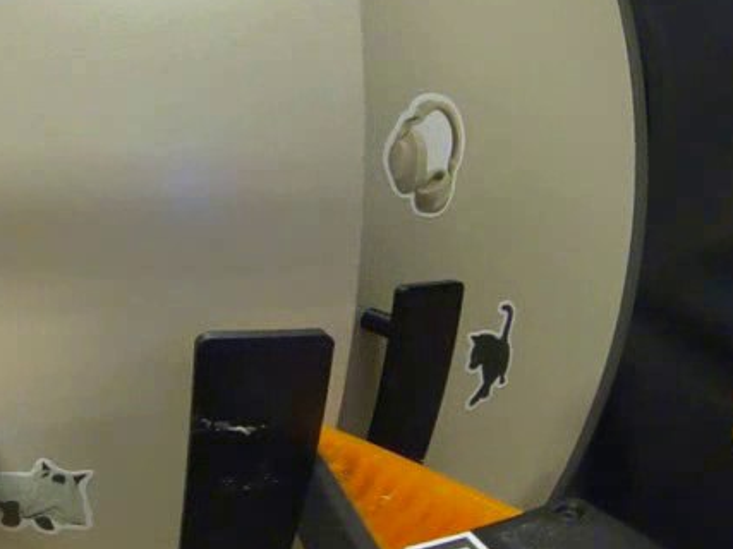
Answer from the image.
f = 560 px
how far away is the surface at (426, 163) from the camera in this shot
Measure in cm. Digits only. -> 21.7
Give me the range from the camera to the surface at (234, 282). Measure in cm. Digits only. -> 13.3
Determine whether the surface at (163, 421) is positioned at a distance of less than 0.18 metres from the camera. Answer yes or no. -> Yes
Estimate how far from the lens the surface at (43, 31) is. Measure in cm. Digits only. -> 10.0
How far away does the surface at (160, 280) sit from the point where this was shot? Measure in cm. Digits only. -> 12.5
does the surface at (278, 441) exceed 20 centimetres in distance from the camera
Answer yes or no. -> No
